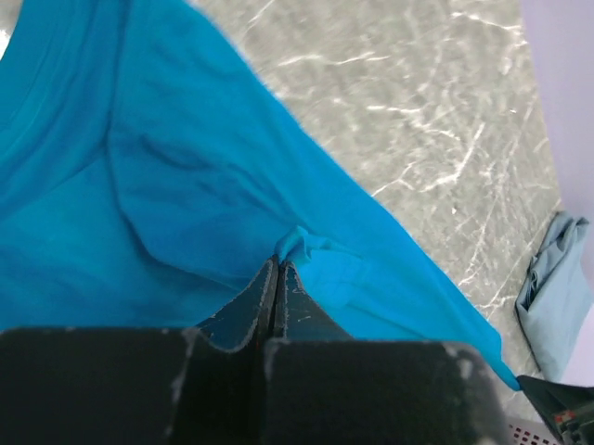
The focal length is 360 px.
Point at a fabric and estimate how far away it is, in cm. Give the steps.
Position in the image: (553, 303)
Edges: (534, 355), (585, 219)
Span in pixels = √((585 − 534)² + (355 − 219)²) = 145 px
Actual span ≈ 26.6 cm
Depth = focal length × actual span ÷ span in pixels = 360 × 26.6 ÷ 145 = 66.0 cm
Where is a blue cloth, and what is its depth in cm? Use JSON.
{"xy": [158, 173], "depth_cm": 22.2}
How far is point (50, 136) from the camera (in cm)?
18.8
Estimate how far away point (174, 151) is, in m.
0.223
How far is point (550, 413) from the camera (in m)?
0.441
